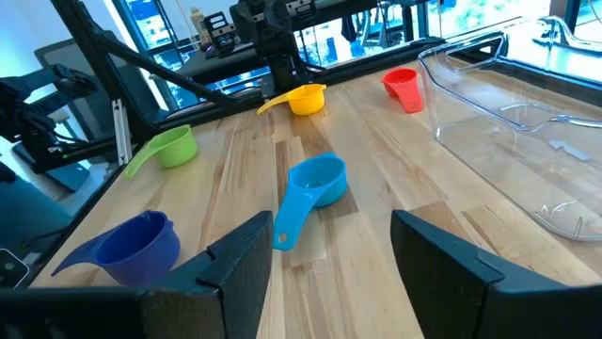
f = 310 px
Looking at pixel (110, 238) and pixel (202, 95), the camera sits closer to pixel (110, 238).
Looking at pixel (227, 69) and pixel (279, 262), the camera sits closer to pixel (279, 262).
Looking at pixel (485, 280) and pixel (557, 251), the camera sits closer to pixel (485, 280).
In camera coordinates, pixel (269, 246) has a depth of 9.6 cm.
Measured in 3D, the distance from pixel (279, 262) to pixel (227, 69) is 90.0 cm.
